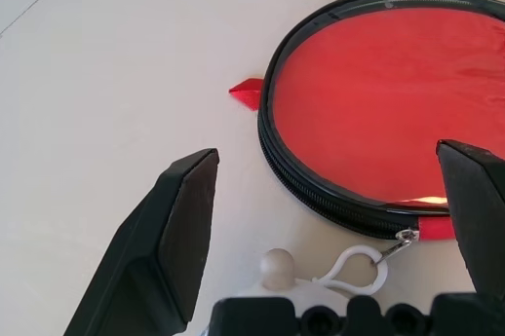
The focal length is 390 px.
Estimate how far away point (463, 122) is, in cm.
22.5
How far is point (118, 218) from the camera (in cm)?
23.3
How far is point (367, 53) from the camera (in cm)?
26.6
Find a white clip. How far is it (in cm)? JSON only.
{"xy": [376, 255], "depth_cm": 19.8}
